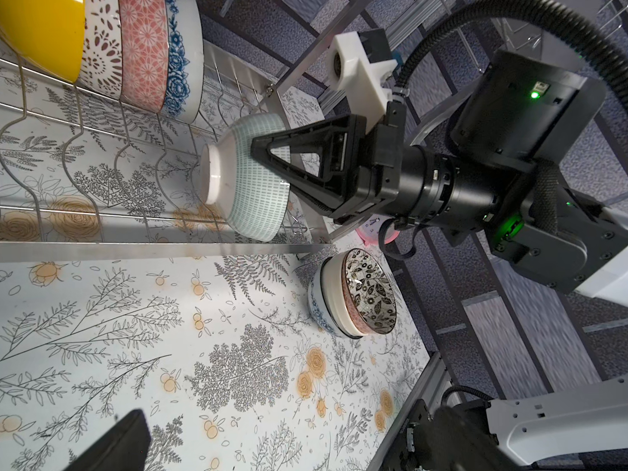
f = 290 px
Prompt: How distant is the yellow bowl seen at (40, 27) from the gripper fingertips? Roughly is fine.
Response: 0.29 m

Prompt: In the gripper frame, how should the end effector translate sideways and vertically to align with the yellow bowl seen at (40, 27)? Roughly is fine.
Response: Left: 0.18 m and up: 0.13 m

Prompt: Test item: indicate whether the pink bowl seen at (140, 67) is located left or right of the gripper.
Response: Left

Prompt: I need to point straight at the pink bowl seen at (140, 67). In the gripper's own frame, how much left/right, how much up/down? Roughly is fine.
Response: Left: 0.13 m and up: 0.11 m

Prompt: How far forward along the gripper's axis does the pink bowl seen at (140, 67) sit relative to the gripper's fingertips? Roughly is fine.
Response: 0.24 m

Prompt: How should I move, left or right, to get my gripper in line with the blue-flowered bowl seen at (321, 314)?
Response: Right

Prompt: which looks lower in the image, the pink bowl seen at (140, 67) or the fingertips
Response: The fingertips

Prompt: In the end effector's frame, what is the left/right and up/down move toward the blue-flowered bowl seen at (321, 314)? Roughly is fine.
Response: Right: 0.05 m and down: 0.16 m

